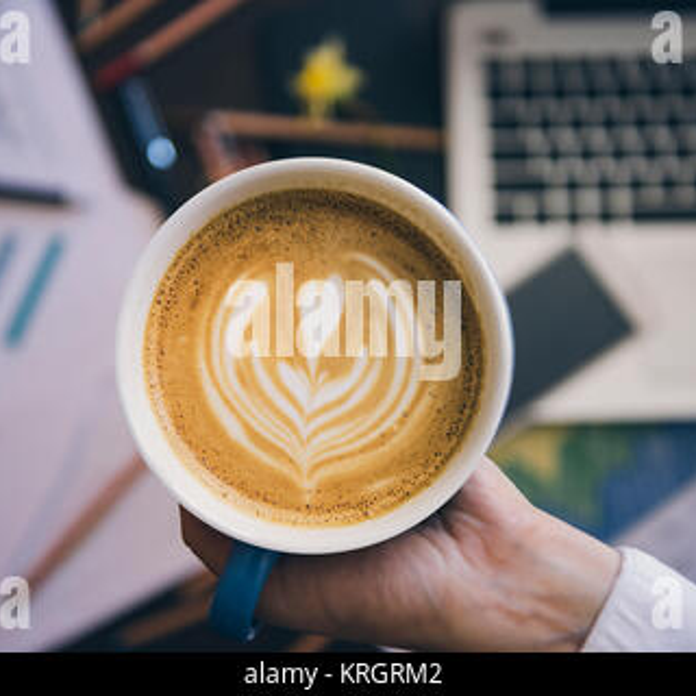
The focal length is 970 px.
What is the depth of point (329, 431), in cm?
26.1
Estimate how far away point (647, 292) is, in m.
0.337
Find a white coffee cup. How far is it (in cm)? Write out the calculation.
Position in the image: (312, 181)
Opposite edges: (203, 520), (412, 185)
Span in pixels = sqrt((412 - 203)**2 + (520 - 185)**2) = 395 px
Real span ~ 10.0 cm
Depth = focal length * real span / span in pixels = 970 * 10.0 / 395 = 24.6 cm
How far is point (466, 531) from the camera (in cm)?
28.2
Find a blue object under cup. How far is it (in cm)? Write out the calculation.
Position in the image: (242, 590)
Opposite edges: (227, 636), (253, 547)
Span in pixels = sqrt((253 - 227)**2 + (636 - 547)**2) = 93 px
Real span ~ 2.3 cm
Depth = focal length * real span / span in pixels = 970 * 2.3 / 93 = 24.0 cm
